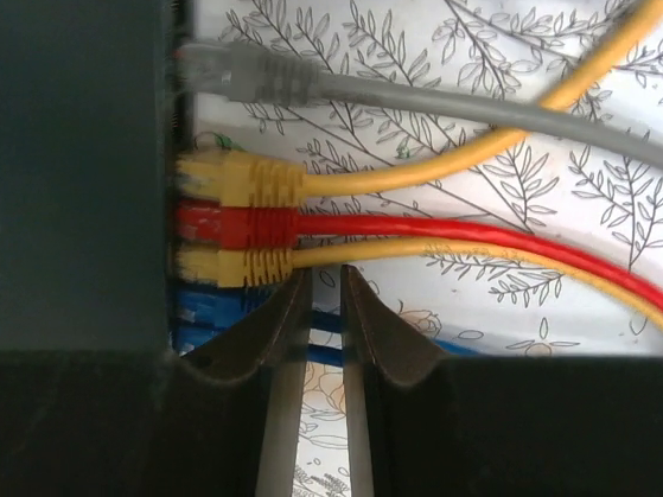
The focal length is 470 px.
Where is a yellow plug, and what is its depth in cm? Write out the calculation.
Pixel: (229, 177)
Edges: (177, 174), (302, 183)
Apparent span = √((302 − 177)² + (183 − 174)²) = 125 px
Physical span ≈ 3.5 cm
Depth = focal length × physical span ÷ apparent span = 470 × 3.5 ÷ 125 = 13.2 cm
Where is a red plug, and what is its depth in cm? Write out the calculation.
Pixel: (235, 229)
Edges: (176, 221), (296, 231)
Apparent span = √((296 − 176)² + (231 − 221)²) = 120 px
Physical span ≈ 3.5 cm
Depth = focal length × physical span ÷ apparent span = 470 × 3.5 ÷ 120 = 13.7 cm
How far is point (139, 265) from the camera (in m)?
0.139
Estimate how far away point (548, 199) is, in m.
0.135
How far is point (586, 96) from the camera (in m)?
0.121
